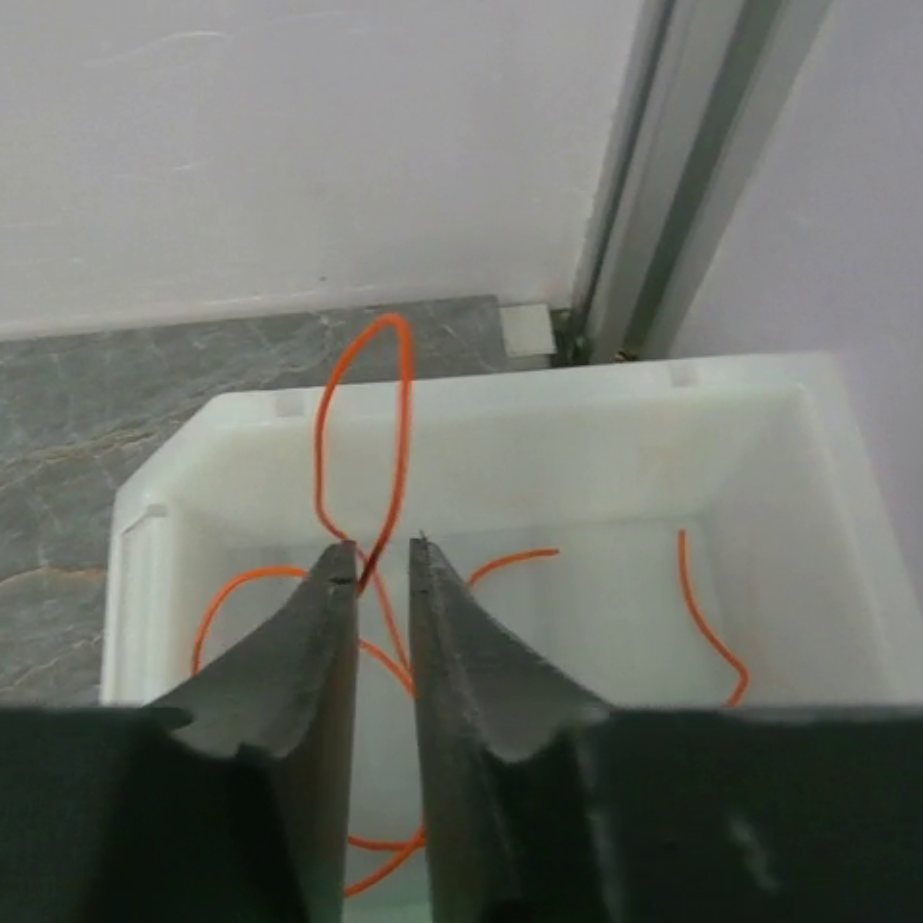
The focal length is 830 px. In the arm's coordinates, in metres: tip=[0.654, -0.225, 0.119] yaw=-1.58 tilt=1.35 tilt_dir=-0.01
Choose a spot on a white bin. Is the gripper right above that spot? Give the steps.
White bin: at (579, 452)
Where the gripper would land: (392, 677)
Offset right in the image ~ 0.048 m
Offset up in the image ~ 0.043 m
Image right, in the arm's axes = (cos(yaw), sin(yaw)) = (cos(-1.58), sin(-1.58)) = (-0.009, -1.000)
Image up, in the arm's axes = (-sin(yaw), cos(yaw)) = (1.000, -0.009)
Move = offset right * image right + offset up * image up = 0.048 * (-0.009, -1.000) + 0.043 * (1.000, -0.009) = (0.043, -0.048) m
Goal = tip + move = (0.654, -0.225) + (0.043, -0.048) = (0.697, -0.273) m
Distance to move = sqrt(0.043**2 + (-0.048)**2) = 0.064 m
Lined up (within 0.02 m)? 0.064 >= 0.02, so no
